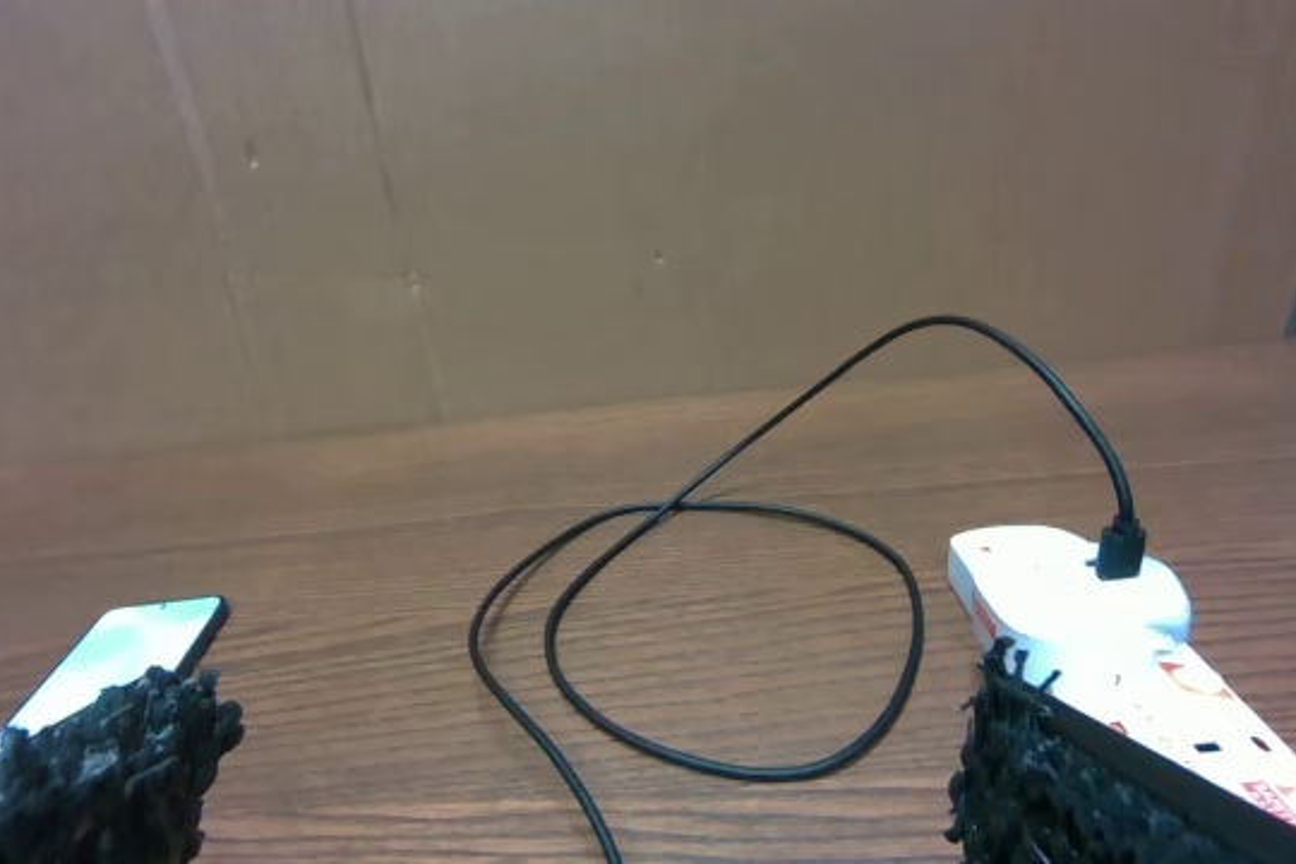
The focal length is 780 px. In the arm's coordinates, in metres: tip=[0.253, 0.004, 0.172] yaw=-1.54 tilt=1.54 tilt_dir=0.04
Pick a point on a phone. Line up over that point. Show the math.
Phone: pixel (159, 634)
Spot straight below the gripper: below the image
Offset right in the image ~ -0.266 m
Offset up in the image ~ 0.256 m
Image right, in the arm's axes = (cos(yaw), sin(yaw)) = (cos(-1.54), sin(-1.54)) = (0.031, -1.000)
Image up, in the arm's axes = (-sin(yaw), cos(yaw)) = (1.000, 0.031)
Move = offset right * image right + offset up * image up = -0.266 * (0.031, -1.000) + 0.256 * (1.000, 0.031) = (0.248, 0.274) m
Target = tip + move = (0.253, 0.004) + (0.248, 0.274) = (0.501, 0.278) m
Distance to move = sqrt(0.248**2 + 0.274**2) = 0.370 m
Lined up already (within 0.02 m)? 0.370 >= 0.02, so no
